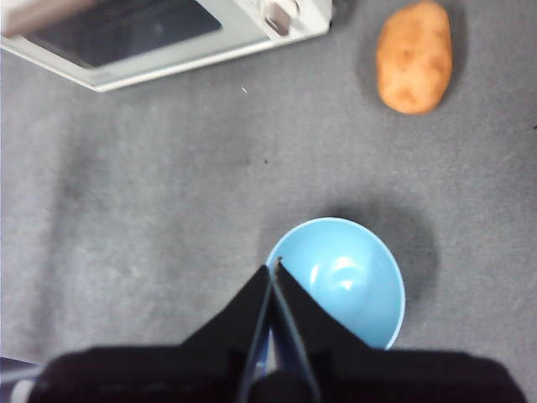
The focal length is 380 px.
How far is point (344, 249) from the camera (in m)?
0.34
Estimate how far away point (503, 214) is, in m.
0.30
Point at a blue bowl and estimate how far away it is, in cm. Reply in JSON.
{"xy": [338, 260], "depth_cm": 35.4}
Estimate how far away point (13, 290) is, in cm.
60.9
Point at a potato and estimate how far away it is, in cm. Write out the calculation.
Position in the image: (414, 63)
Opposite edges: (376, 57), (451, 57)
Size in pixels = 451 − 376 = 75 px
Actual size ≈ 6.0 cm
Distance = focal length × actual size / size in pixels = 380 × 6.0 / 75 = 30.4 cm
